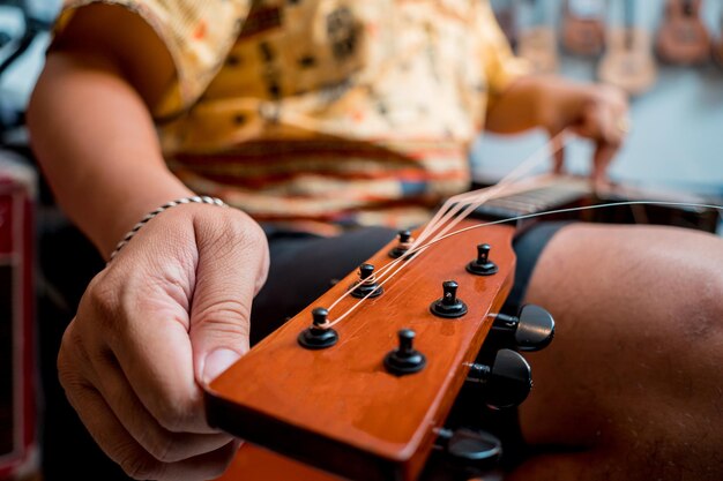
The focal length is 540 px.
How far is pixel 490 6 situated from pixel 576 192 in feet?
3.69

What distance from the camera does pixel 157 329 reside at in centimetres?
30

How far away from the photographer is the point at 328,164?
71cm

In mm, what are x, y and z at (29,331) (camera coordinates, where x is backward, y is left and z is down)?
(-870, 533, 147)

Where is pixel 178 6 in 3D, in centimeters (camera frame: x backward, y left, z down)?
(-57, 19, -25)

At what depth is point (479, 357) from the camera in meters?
0.34

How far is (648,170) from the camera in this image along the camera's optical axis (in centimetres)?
177

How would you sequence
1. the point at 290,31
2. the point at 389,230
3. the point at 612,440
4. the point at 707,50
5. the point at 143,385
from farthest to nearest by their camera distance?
the point at 707,50 > the point at 290,31 > the point at 389,230 > the point at 612,440 > the point at 143,385

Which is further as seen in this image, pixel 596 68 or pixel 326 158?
pixel 596 68

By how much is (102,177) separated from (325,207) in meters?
0.28

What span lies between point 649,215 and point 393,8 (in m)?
0.56

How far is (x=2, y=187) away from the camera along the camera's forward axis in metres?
0.81

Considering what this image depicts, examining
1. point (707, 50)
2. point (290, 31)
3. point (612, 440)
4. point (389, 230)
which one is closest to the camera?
point (612, 440)

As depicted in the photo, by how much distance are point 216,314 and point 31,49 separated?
28.5 inches

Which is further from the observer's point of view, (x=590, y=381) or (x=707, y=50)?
(x=707, y=50)

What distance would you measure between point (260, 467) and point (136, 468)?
108 mm

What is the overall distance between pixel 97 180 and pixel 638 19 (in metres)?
1.76

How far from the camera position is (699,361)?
14.9 inches

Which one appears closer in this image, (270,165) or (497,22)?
(270,165)

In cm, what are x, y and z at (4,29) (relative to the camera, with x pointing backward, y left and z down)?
(-87, 57, -34)

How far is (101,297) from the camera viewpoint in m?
0.32

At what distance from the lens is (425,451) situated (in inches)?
9.7

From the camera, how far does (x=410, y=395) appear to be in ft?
0.86
